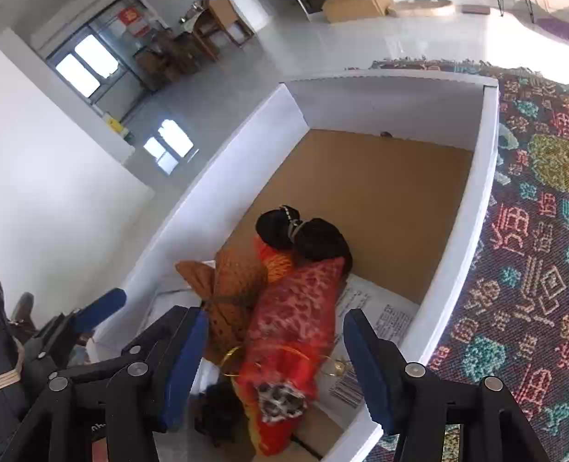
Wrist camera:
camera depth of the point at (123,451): 4.1 centimetres
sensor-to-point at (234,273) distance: 24.5 centimetres
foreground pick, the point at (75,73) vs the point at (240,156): The point at (240,156)
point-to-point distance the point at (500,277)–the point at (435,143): 18.9 centimetres
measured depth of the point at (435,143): 31.6 centimetres
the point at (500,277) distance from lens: 20.5 centimetres
